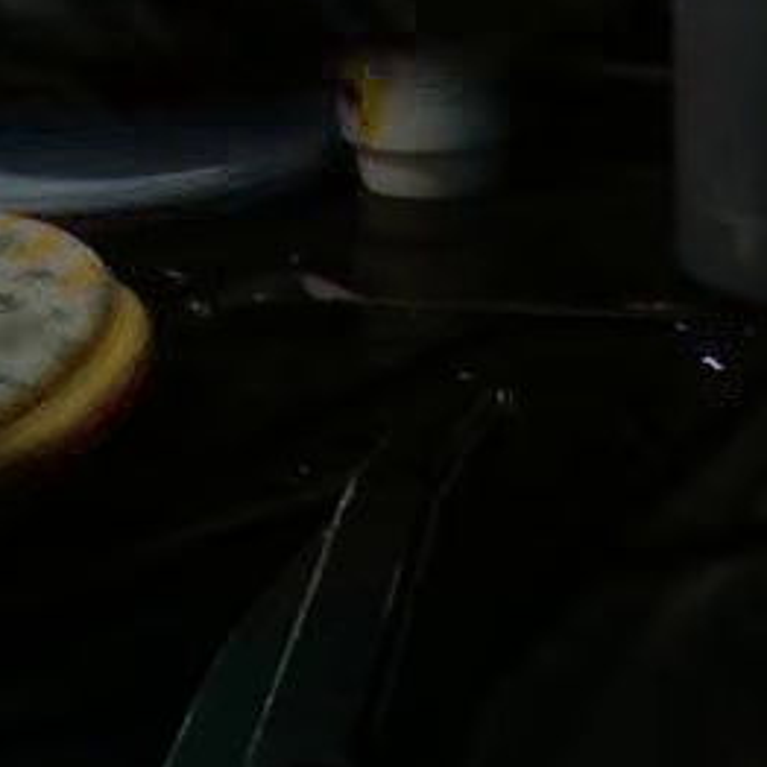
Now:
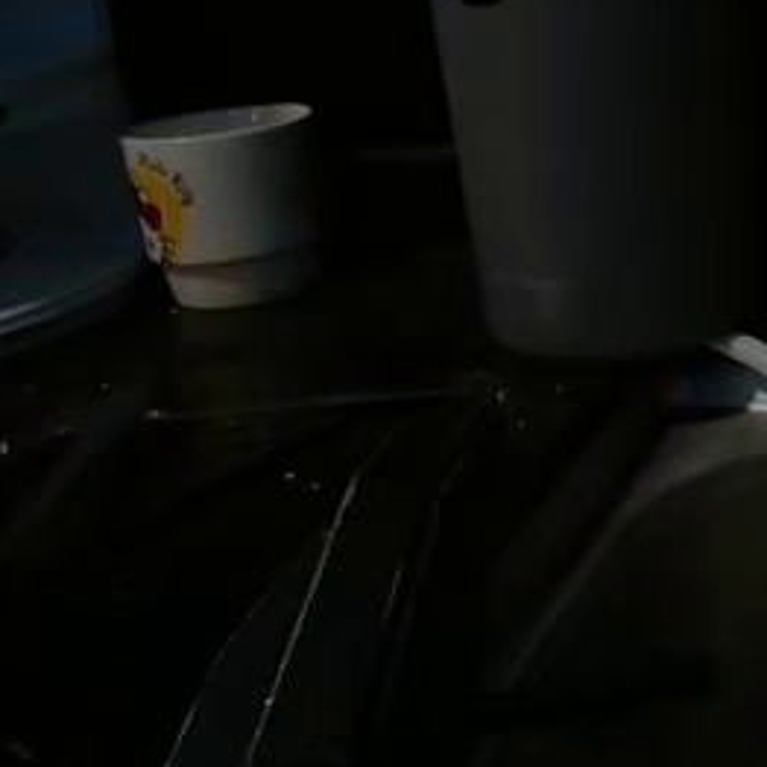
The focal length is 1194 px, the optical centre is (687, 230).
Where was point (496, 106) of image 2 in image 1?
[724, 31]
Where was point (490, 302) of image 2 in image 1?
[681, 232]
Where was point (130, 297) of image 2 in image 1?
[320, 174]
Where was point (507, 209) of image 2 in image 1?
[718, 139]
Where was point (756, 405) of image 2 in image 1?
out of view
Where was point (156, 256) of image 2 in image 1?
[350, 137]
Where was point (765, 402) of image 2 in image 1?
out of view
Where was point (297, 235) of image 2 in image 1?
[489, 135]
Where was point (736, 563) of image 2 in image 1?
out of view
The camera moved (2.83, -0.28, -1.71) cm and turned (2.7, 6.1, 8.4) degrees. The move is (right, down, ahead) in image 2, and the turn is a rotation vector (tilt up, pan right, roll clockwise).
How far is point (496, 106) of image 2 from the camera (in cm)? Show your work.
In image 1: (724, 31)
Lens distortion: small
With the camera's turn undone = (724, 31) rotated by (-2.7, -6.1, -8.4) degrees = (572, 94)
Disparity in x = 572 - 496 = 76 px
Pixels from centre = 572 - 687 = -115 px
Depth = (focal length × move right - pixels from centre × move ahead) / disparity = (1194 × 2.83 - (-115) × (-1.71)) / 76 = (3379.02 - 196.65) / 76 = 3182.37 / 76 = 41.9 cm
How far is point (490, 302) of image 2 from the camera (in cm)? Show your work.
In image 1: (681, 232)
Lens distortion: small
With the camera's turn undone = (681, 232) rotated by (-2.7, -6.1, -8.4) degrees = (558, 299)
Disparity in x = 558 - 490 = 68 px
Pixels from centre = 558 - 687 = -129 px
Depth = (focal length × move right - pixels from centre × move ahead) / disparity = (1194 × 2.83 - (-129) × (-1.71)) / 68 = (3379.02 - 220.59) / 68 = 3158.43 / 68 = 46.4 cm
